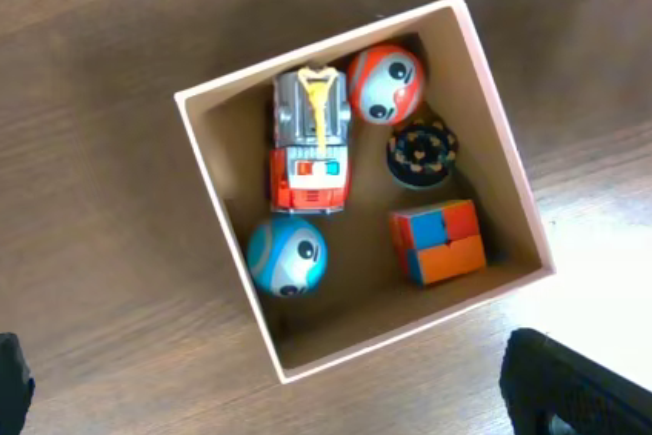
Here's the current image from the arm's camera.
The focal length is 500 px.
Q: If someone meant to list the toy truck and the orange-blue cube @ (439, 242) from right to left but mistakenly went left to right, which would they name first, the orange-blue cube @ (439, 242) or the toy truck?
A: the toy truck
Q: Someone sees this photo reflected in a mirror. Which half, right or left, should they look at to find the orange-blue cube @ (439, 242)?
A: left
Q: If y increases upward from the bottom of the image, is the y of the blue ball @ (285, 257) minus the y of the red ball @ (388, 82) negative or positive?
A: negative
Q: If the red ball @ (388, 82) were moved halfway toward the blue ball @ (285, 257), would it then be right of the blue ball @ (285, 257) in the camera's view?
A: yes
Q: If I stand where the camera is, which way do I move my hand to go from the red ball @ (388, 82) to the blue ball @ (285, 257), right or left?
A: left
